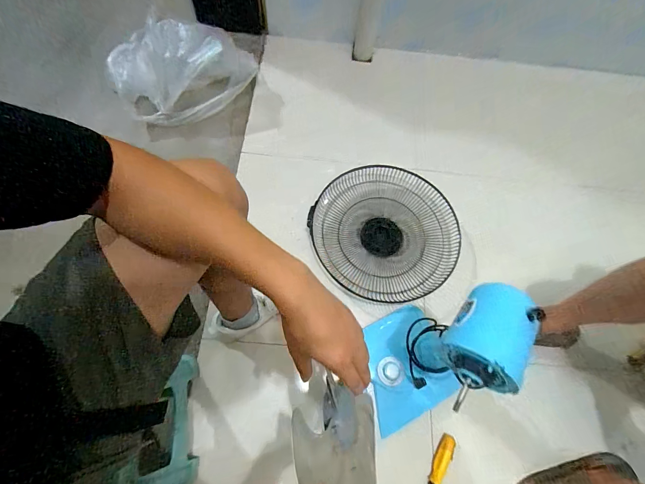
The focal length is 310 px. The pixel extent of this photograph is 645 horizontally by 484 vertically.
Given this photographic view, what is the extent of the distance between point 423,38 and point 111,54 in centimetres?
110.7

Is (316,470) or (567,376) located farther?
(567,376)

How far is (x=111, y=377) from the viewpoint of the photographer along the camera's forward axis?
40.9 cm

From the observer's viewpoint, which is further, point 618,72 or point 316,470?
point 618,72

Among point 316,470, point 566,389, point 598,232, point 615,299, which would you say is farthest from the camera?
point 598,232

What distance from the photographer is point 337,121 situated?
1.193 m

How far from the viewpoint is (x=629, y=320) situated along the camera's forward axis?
0.661 metres

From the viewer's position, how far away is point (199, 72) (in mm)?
1031

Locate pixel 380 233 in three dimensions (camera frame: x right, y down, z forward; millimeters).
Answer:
(176, -26, 935)

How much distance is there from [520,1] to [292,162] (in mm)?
774

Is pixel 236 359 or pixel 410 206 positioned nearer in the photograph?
pixel 236 359

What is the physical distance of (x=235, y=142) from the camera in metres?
1.049

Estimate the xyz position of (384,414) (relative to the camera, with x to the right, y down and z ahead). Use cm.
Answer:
(14.2, 39.5, 70.5)

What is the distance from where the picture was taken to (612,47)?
877mm

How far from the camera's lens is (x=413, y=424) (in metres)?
0.757

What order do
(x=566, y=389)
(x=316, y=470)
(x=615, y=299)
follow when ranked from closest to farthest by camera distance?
(x=316, y=470) → (x=615, y=299) → (x=566, y=389)

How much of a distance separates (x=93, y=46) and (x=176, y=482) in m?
1.172

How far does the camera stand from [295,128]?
1164 millimetres

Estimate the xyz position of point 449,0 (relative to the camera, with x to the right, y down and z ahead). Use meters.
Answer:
(0.433, -0.822, 1.046)

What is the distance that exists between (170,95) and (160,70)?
0.076 meters

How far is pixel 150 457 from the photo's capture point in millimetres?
549

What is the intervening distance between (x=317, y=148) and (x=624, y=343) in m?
1.140

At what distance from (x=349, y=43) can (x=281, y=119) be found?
46.0 centimetres
